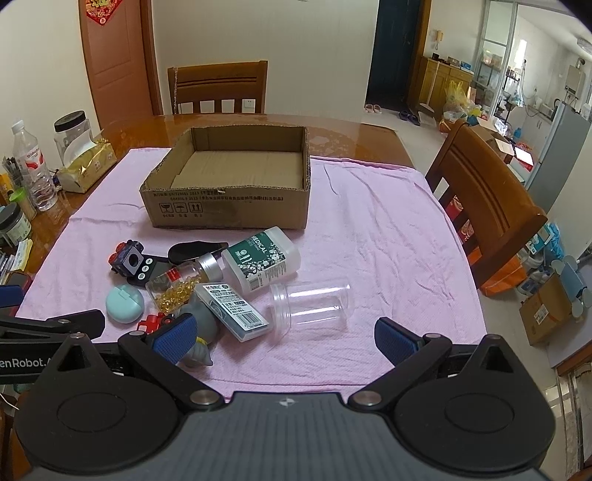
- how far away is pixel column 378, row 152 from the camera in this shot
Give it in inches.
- About 24 inches.
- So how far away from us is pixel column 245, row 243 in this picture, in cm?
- Pixel column 245, row 243 sits about 34 centimetres away.
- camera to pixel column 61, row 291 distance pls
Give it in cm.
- That's 32 centimetres.
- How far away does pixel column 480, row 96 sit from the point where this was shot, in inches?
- Around 110 inches.
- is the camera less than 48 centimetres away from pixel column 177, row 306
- Yes
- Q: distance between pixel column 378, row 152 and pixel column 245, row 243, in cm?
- Around 46 centimetres.
